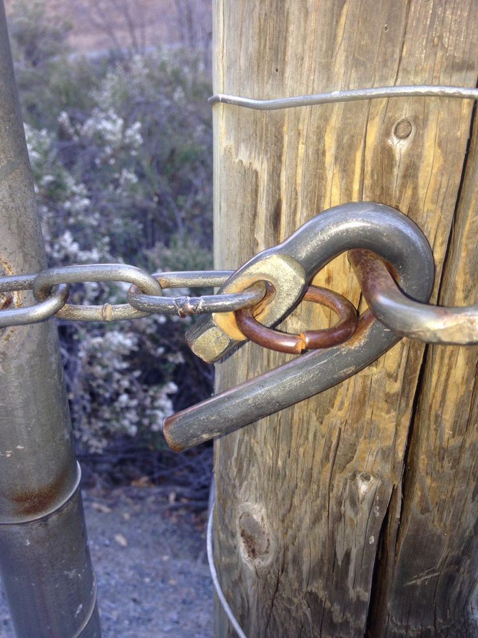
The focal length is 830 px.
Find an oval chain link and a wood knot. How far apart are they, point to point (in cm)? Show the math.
Oval chain link: at (196, 302), depth ≈ 30.9 cm
Wood knot: at (253, 538), depth ≈ 40.2 cm
Offset across the image ≈ 11.5 cm
Depth offset = 40.2 - 30.9 = 9.3 cm
Total distance = sqrt(offset across the image^2 + depth offset^2) = sqrt(11.5^2 + 9.3^2) = 14.8 cm
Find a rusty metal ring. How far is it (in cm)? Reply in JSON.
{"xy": [307, 335], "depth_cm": 30.6}
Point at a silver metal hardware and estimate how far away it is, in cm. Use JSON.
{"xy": [329, 360], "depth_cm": 32.4}
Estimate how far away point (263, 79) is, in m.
0.33
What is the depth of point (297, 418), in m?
0.36
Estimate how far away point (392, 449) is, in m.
0.35
